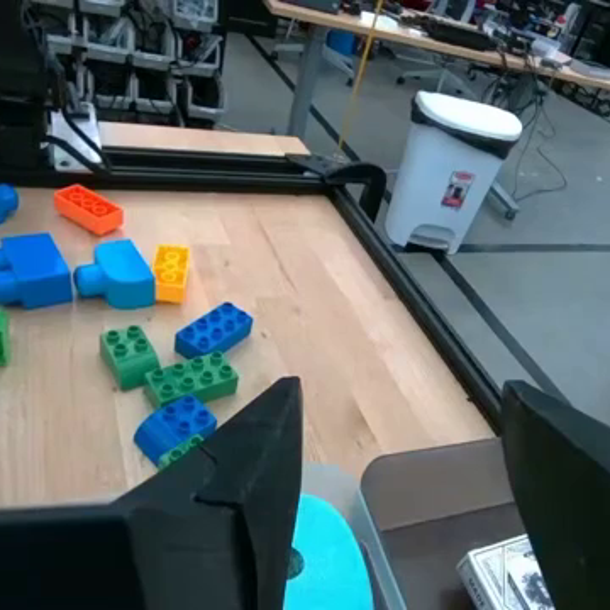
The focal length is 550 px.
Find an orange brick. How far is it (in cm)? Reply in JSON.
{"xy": [83, 205], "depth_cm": 55.1}
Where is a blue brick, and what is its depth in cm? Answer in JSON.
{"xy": [22, 268], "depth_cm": 44.1}
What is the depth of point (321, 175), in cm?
73.8
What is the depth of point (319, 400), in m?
0.46
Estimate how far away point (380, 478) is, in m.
0.33
